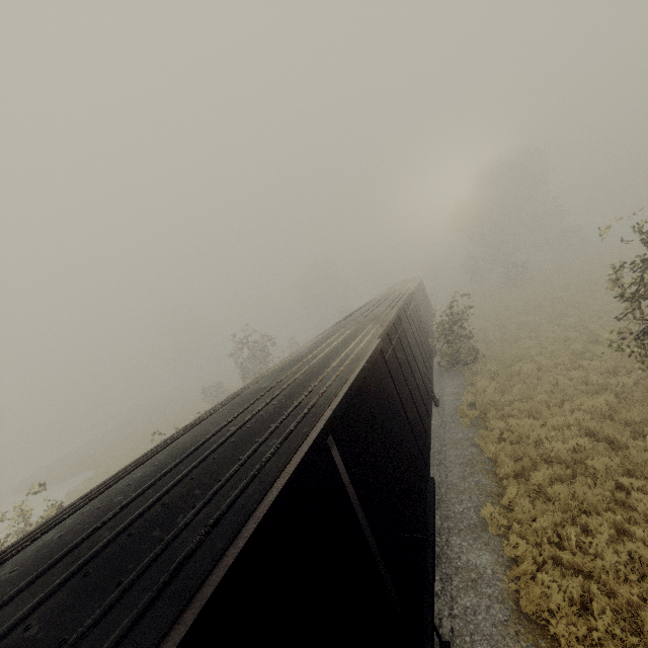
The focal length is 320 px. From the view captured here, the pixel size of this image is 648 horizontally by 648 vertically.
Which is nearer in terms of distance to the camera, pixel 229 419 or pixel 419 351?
pixel 229 419

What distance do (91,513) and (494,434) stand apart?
11.3 metres

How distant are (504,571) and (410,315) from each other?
9.46 metres

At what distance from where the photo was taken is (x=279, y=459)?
312 centimetres

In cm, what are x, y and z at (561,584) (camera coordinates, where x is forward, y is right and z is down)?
(597, 437, 480)

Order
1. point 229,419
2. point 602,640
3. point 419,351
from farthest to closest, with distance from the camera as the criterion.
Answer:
point 419,351 → point 602,640 → point 229,419

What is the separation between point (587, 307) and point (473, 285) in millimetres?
29879

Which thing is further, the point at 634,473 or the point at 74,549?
the point at 634,473

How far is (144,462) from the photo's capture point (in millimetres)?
3996

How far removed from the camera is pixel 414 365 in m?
11.1

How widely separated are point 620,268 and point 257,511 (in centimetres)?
1038

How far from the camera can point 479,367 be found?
1681 cm

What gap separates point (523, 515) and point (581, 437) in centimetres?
373

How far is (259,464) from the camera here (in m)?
3.04

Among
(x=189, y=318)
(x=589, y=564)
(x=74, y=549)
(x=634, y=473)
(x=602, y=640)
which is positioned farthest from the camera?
(x=189, y=318)

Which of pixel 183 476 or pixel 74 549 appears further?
pixel 183 476

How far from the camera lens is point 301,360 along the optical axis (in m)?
6.99
